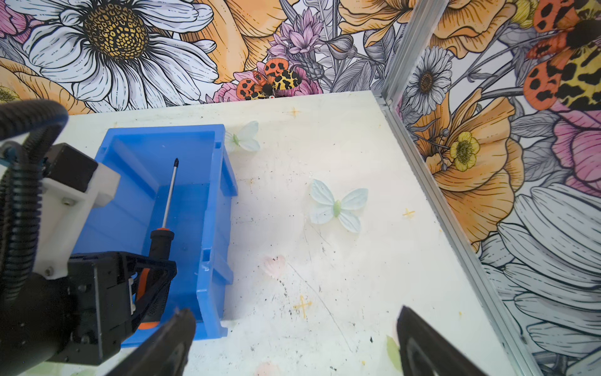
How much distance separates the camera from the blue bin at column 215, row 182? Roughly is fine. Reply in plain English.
From where the picture was taken, the blue bin at column 215, row 182 is about 10 inches away.
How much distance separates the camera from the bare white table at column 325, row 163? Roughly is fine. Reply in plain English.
From where the picture was taken, the bare white table at column 325, row 163 is about 16 inches away.
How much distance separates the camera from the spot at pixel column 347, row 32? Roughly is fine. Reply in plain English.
From where the picture was taken, the spot at pixel column 347, row 32 is about 17 inches away.
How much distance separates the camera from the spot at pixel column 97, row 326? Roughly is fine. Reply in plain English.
From where the picture was taken, the spot at pixel column 97, row 326 is about 6 inches away.
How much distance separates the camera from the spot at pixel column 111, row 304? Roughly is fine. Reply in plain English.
From where the picture was taken, the spot at pixel column 111, row 304 is about 6 inches away.
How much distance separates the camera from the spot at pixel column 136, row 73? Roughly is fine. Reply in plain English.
From where the picture was taken, the spot at pixel column 136, row 73 is about 17 inches away.
